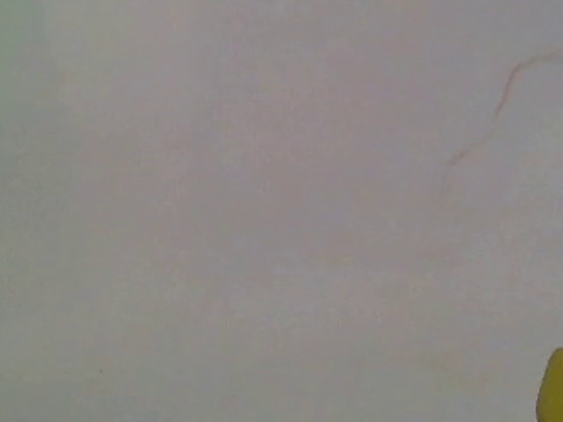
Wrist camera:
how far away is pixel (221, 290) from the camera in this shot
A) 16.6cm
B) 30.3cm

A

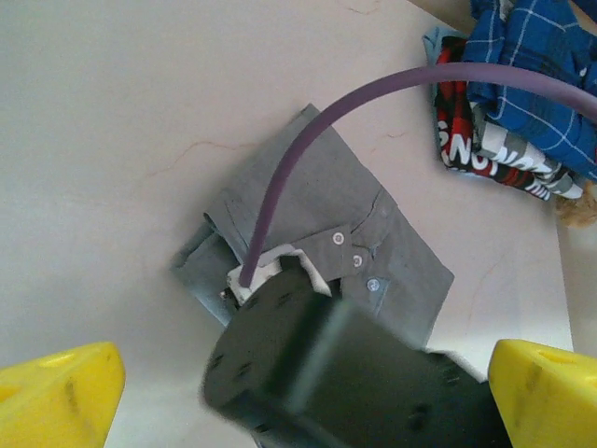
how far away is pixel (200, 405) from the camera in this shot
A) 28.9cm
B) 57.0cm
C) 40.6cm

A

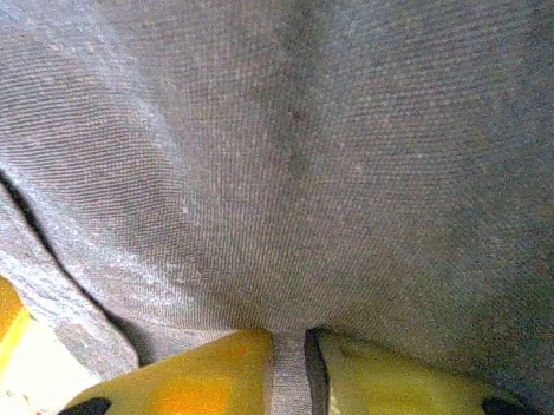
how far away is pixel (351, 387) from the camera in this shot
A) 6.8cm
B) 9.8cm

A

